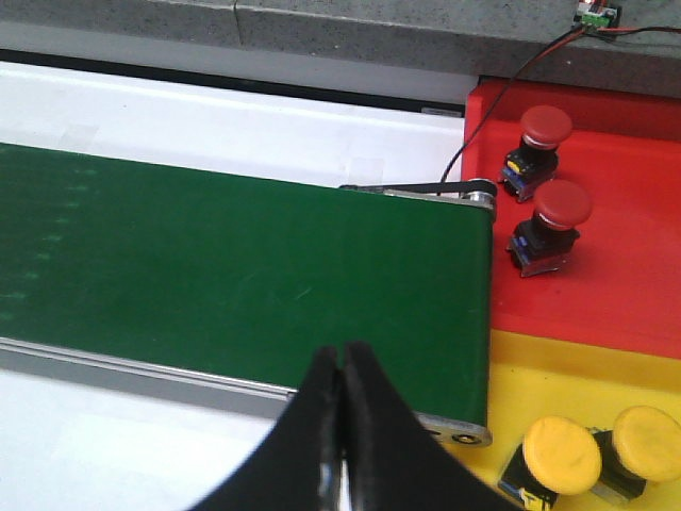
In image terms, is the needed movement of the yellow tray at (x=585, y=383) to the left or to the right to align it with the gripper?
left
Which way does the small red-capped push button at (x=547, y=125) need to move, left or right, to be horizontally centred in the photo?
left
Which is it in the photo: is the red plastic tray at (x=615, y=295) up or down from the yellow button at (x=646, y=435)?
up
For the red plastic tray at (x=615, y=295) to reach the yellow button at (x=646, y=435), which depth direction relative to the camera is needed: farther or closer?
closer
